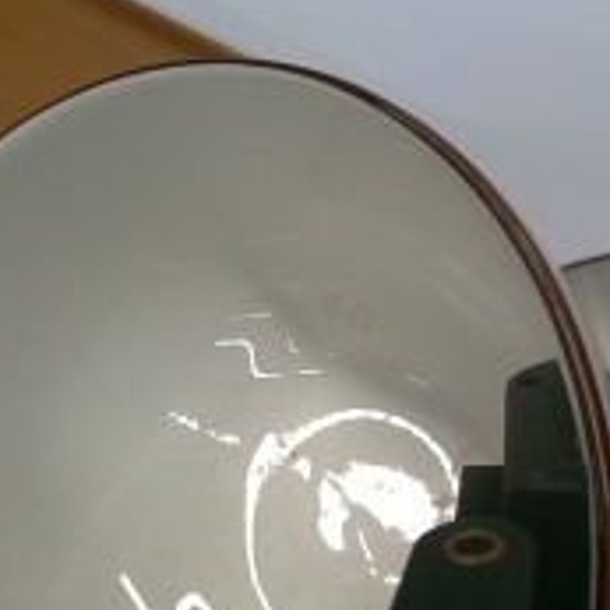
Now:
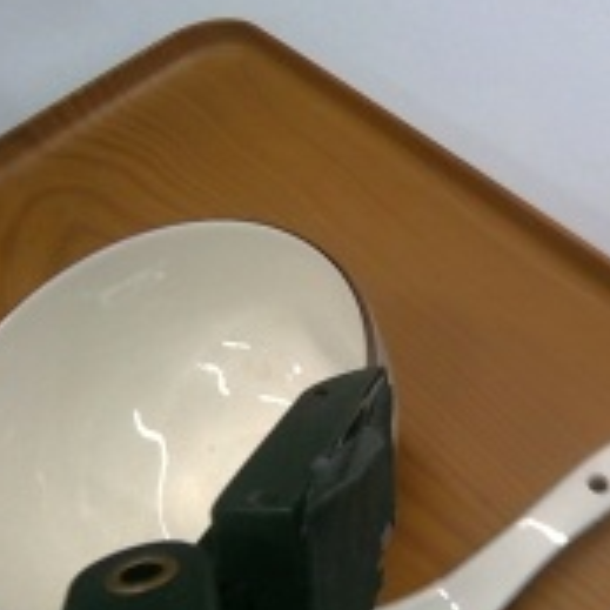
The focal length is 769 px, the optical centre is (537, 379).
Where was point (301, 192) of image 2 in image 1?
out of view
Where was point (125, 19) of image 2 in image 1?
out of view
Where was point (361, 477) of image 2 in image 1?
on the gripper
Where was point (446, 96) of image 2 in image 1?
out of view
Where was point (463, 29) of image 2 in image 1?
out of view
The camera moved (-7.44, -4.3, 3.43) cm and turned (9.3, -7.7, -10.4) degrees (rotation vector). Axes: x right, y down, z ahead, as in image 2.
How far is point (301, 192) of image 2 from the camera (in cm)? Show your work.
In image 1: out of view, so can't triangulate
Depth: about 31.2 cm
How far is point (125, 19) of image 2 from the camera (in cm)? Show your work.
In image 1: out of view, so can't triangulate
Depth: about 40.6 cm
